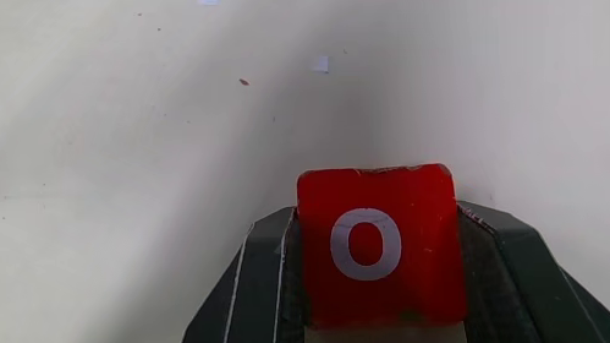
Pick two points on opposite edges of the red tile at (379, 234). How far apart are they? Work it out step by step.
Real size ≈ 3.0 cm
Edge pixels: (377, 170), (384, 323)
Size in the image = √((384 − 377)² + (323 − 170)²) = 153 px
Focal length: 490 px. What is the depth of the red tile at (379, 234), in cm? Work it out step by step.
Distance from the camera = focal length × real size / size in the image = 490 × 3.0 / 153 = 9.6 cm
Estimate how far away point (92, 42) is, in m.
0.125
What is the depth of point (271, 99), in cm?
11.7
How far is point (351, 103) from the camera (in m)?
0.115
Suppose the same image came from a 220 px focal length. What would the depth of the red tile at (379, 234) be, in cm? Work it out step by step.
Distance from the camera = focal length × real size / size in the image = 220 × 3.0 / 153 = 4.3 cm
